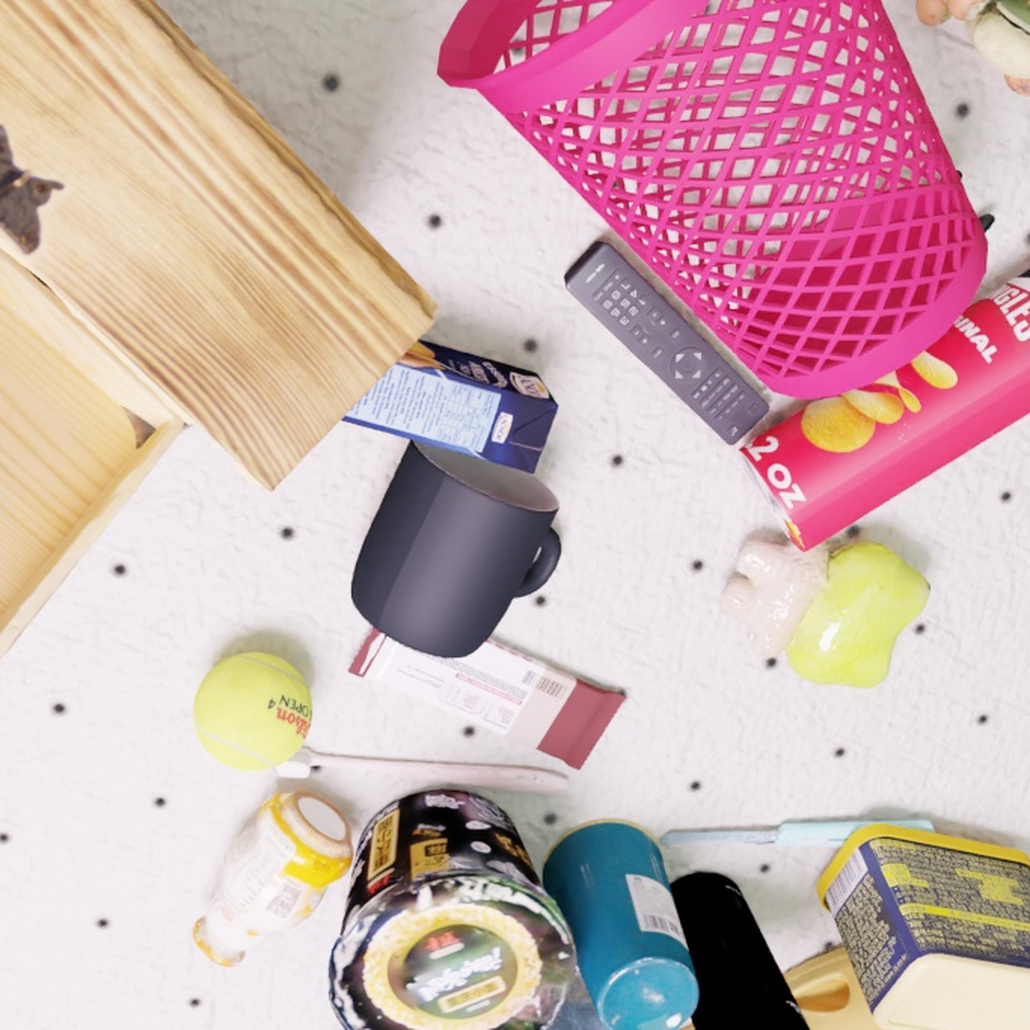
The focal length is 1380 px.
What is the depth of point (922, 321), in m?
0.73
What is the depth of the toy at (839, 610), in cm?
79.4
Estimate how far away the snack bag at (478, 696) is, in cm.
80.4
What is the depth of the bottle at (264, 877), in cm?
80.8
